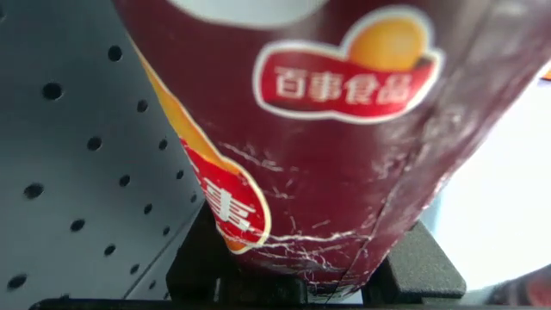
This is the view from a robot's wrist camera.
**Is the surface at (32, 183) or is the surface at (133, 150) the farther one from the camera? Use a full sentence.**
Between the surface at (32, 183) and the surface at (133, 150), the greater distance from the camera belongs to the surface at (133, 150).

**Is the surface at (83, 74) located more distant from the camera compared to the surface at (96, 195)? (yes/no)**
no

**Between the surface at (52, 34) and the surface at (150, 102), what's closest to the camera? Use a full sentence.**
Of the surface at (52, 34) and the surface at (150, 102), the lower depth value goes to the surface at (52, 34).

